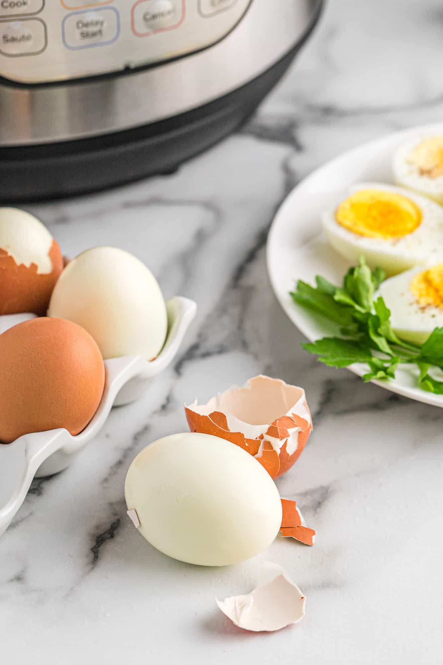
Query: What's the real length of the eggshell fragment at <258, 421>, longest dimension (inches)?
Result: 1.7 inches
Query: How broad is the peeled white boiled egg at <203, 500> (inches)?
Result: 1.6 inches
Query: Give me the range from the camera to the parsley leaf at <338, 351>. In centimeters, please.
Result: 41.9 centimeters
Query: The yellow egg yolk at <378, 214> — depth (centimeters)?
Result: 48.8 centimeters
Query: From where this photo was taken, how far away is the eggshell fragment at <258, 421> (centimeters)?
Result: 38.9 centimeters
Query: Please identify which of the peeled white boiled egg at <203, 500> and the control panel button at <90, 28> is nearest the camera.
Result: the peeled white boiled egg
